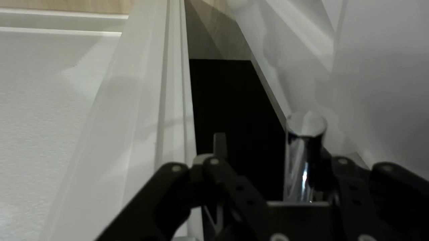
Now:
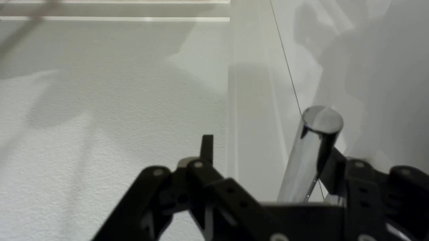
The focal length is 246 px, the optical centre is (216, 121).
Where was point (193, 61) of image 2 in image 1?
[89, 75]
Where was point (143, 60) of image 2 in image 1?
[28, 74]
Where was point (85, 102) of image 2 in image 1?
out of view
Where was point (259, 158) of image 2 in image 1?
[96, 177]
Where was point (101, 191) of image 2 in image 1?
out of view
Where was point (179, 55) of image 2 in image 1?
[74, 69]
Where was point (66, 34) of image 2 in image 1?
out of view
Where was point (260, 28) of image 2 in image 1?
[146, 41]
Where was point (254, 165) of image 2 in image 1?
[88, 186]
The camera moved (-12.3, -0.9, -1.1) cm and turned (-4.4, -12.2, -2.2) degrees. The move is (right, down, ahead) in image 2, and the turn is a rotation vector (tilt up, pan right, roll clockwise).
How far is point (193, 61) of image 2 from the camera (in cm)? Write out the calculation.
Same point in image 1: (89, 75)
Lens distortion: small
Corrected for the turn = (89, 75) rotated by (4.4, 12.2, 2.2) degrees = (150, 56)
Parallax in x = 150 - 193 = -43 px
Pixels from centre = 150 - 216 = -66 px
Depth = (focal length · move right - pixels from centre · move ahead) / parallax = (246 · (-12.3) - (-66) · (-1.1)) / (-43) = (-3025.8 - 72.6) / (-43) = -3098.4 / (-43) = 72.1 cm
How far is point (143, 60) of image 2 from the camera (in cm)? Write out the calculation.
Same point in image 1: (28, 74)
Lens distortion: small
Corrected for the turn = (28, 74) rotated by (4.4, 12.2, 2.2) degrees = (100, 56)
Parallax in x = 100 - 143 = -43 px
Pixels from centre = 100 - 216 = -116 px
Depth = (focal length · move right - pixels from centre · move ahead) / parallax = (246 · (-12.3) - (-116) · (-1.1)) / (-43) = (-3025.8 - 127.6) / (-43) = -3153.4 / (-43) = 73.3 cm
